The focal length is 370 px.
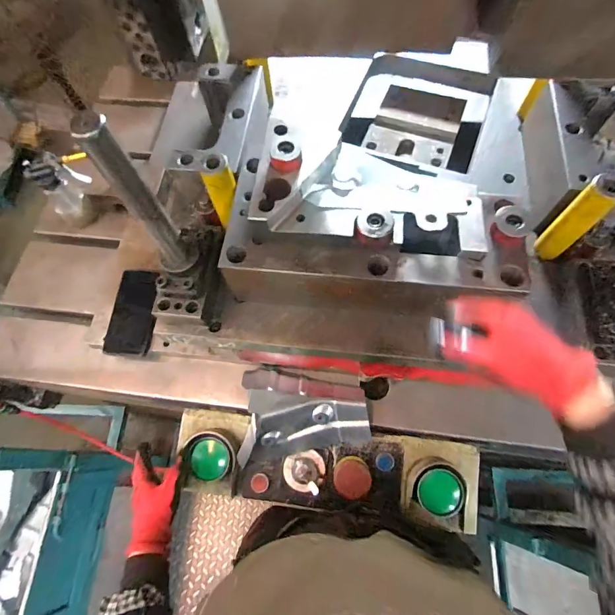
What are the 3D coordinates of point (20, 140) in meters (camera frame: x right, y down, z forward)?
(-1.636, -0.952, 2.118)

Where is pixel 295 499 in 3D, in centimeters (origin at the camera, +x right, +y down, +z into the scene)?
(-2.0, 31.6, 61.1)

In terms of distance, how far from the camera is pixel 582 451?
31.3cm

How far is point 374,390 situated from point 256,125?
471 millimetres

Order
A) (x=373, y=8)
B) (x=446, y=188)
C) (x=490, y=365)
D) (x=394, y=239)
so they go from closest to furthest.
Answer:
(x=373, y=8) < (x=490, y=365) < (x=394, y=239) < (x=446, y=188)

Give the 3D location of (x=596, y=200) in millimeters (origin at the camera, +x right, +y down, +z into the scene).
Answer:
(358, -133, 460)

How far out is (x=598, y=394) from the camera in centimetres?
30.8

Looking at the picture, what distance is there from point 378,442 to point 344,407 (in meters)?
0.09

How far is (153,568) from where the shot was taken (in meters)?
0.48

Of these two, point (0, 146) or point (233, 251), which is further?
point (0, 146)

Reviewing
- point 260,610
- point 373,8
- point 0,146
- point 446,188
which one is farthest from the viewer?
point 0,146

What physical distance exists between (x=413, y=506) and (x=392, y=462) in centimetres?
6.9

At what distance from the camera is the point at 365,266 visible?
1.514ft

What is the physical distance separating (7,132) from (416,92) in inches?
91.81

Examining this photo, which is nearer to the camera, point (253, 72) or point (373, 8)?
point (373, 8)

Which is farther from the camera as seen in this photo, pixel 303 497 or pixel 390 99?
pixel 390 99

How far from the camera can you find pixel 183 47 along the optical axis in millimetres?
455

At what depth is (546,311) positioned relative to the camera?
1.845 feet

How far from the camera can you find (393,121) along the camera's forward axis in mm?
766

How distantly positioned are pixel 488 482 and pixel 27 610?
3.509 ft

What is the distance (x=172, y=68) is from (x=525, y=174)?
55.8 cm

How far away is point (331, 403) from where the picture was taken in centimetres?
58.9

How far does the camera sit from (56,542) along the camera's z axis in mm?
812
